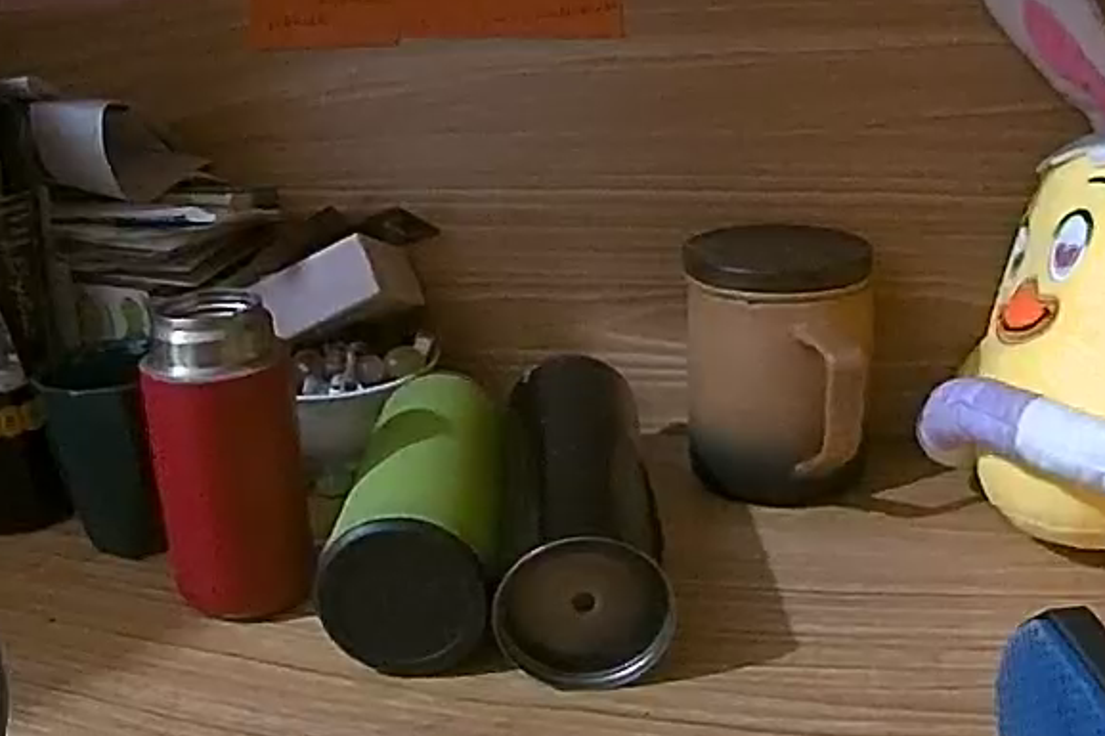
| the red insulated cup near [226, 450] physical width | 6.0 centimeters |
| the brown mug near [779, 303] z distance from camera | 50.2 centimeters |
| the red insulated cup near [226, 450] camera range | 44.4 centimeters |
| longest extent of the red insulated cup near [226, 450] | 13.1 centimeters |
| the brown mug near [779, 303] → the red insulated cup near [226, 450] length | 23.9 centimeters |
